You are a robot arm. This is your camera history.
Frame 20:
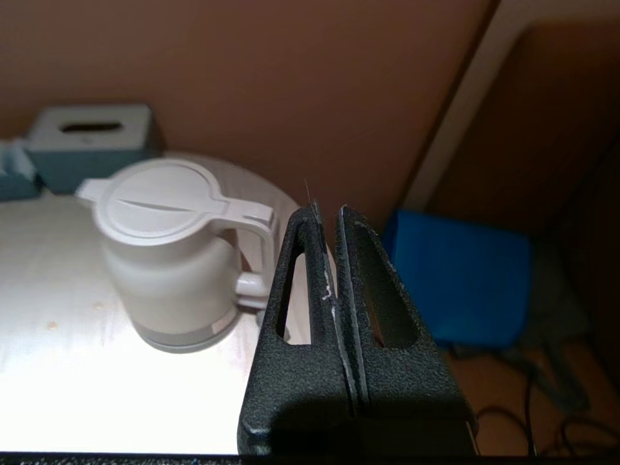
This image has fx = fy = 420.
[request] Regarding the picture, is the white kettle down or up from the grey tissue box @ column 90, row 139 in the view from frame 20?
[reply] down
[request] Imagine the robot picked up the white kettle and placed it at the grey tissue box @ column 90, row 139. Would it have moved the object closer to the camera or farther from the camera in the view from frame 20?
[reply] farther
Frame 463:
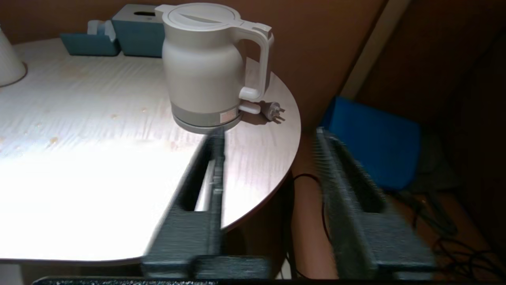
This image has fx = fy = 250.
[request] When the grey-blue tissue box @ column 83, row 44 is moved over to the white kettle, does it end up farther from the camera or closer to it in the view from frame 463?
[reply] closer
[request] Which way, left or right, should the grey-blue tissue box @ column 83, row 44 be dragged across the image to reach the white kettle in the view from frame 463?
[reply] right
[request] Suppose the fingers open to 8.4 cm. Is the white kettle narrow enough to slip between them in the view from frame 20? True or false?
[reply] false
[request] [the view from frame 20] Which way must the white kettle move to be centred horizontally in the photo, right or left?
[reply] right
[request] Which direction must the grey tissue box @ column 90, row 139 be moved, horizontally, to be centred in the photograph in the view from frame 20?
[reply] right
